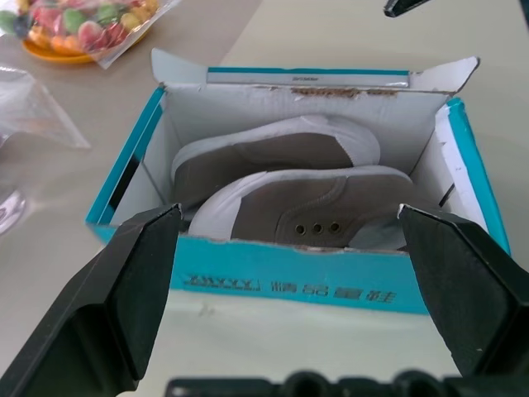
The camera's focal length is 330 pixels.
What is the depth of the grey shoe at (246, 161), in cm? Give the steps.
Actual span ≈ 14.5 cm
Edges: (174, 179), (370, 132)
Span in the image = √((370 - 174)² + (179 - 132)²) = 202 px
Distance = focal length · actual span / span in the image = 330 · 14.5 / 202 = 23.7 cm
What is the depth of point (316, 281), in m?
0.189
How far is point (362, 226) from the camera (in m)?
0.204
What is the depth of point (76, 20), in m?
0.371
